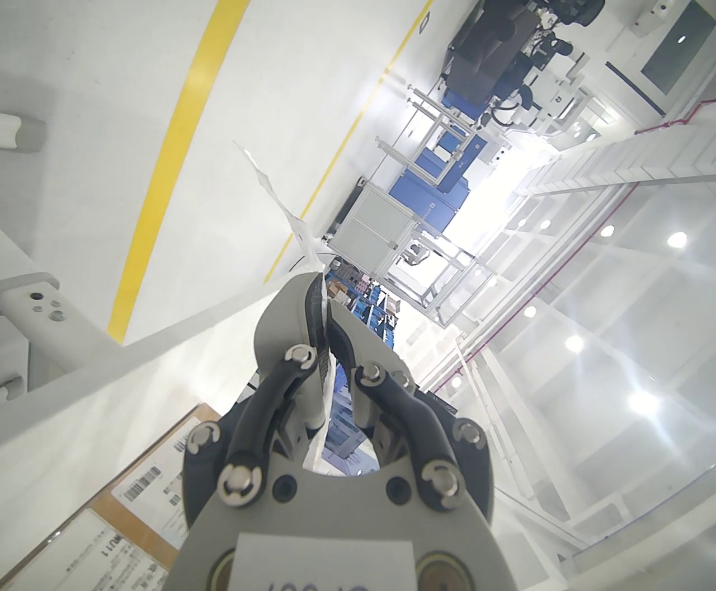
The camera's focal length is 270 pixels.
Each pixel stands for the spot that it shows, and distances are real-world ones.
The straight-line distance between pixel x=442, y=36 and pixel x=551, y=575 is 23 ft.
The scene depth at pixel x=551, y=575 is 11 ft.
The distance separating pixel x=163, y=576 and pixel x=171, y=147 is roughly 3 ft.
Between pixel x=628, y=444 and pixel x=171, y=147, the object deeper in the scene is pixel x=628, y=444.
Relative to the camera, pixel x=442, y=36 sits at a depth of 8 ft.
